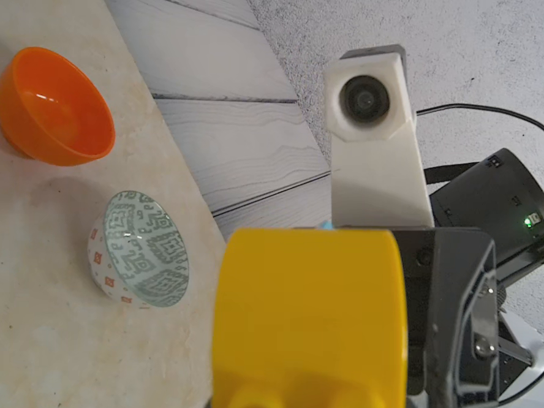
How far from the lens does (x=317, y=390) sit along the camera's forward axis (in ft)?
0.231

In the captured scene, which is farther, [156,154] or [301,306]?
[156,154]

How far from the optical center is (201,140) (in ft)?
2.307

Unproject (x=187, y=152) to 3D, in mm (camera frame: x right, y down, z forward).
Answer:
(-142, -82, 708)

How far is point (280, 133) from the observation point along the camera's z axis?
69.0cm

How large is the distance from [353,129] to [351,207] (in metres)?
0.035

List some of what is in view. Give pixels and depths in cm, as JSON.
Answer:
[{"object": "orange bowl", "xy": [55, 106], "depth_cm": 42.4}, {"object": "patterned bowl", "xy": [141, 250], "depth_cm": 46.2}, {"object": "yellow brick", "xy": [306, 355], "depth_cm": 7.0}]

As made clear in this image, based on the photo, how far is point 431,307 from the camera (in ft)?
0.427

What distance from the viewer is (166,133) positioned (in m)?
0.657

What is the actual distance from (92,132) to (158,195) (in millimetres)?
156

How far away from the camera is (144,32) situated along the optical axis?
682 millimetres

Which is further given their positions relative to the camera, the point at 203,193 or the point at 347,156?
the point at 203,193

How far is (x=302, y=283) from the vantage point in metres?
0.073

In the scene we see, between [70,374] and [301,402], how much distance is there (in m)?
0.341

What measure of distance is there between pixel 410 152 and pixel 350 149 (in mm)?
25

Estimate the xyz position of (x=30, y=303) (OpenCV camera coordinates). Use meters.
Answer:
(-0.189, 0.072, 0.344)

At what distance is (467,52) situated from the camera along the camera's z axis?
1.935 ft

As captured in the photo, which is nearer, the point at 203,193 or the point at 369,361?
the point at 369,361
